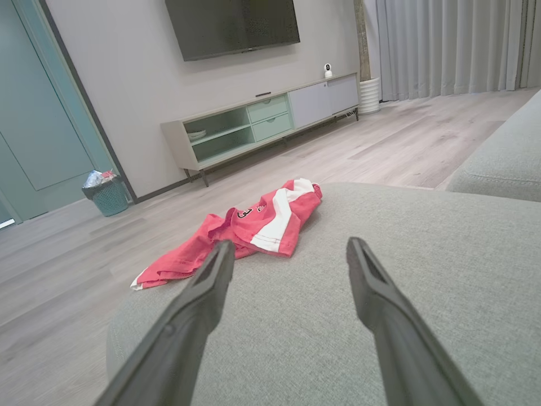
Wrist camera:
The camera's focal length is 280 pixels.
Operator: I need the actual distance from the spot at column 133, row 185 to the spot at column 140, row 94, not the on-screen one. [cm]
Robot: 68.0 centimeters
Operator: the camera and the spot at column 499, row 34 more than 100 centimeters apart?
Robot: yes
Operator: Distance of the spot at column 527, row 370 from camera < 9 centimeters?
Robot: no
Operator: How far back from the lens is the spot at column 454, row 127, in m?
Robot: 2.035 meters
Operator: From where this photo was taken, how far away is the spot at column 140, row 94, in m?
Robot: 2.158 meters
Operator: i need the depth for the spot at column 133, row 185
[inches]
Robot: 87.8 inches
